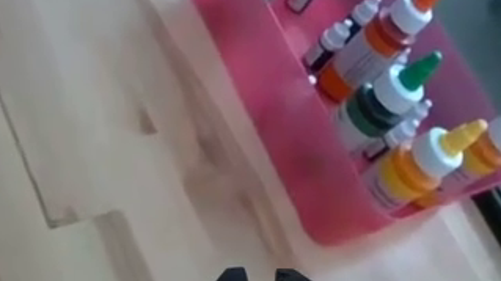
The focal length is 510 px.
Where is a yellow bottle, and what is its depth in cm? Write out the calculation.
Location: (407, 173)
Opposite edges: (417, 138), (440, 179)
Span in the image = √((440 - 417)² + (179 - 138)²) = 47 px
Actual span ≈ 2.8 cm
Depth = focal length · actual span / span in the image = 510 · 2.8 / 47 = 30.4 cm
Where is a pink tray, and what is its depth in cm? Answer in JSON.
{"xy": [264, 36], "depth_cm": 33.7}
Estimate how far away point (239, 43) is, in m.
0.364
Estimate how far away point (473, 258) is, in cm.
42.5
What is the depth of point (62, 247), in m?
0.271
